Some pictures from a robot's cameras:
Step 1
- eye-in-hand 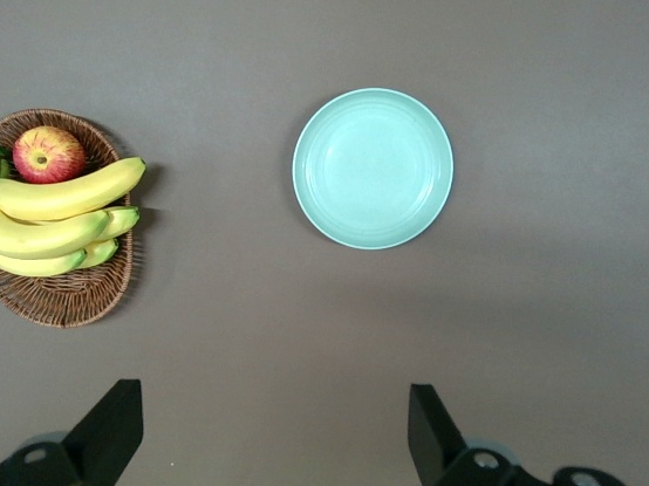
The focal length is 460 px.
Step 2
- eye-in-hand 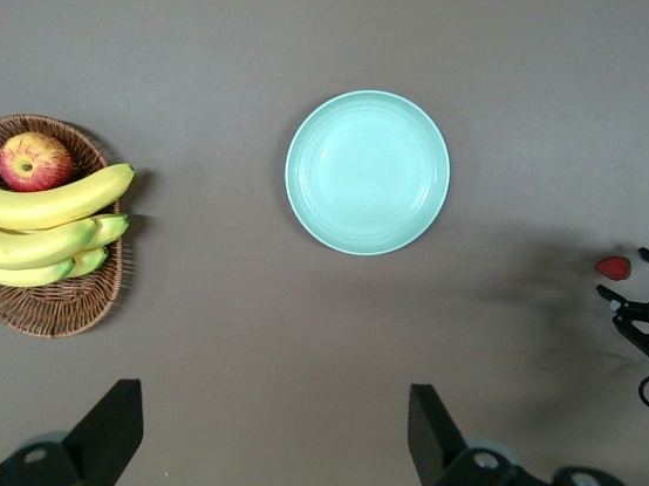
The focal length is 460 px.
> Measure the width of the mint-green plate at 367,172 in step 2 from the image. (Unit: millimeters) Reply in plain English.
About 200 mm, judging by the image.
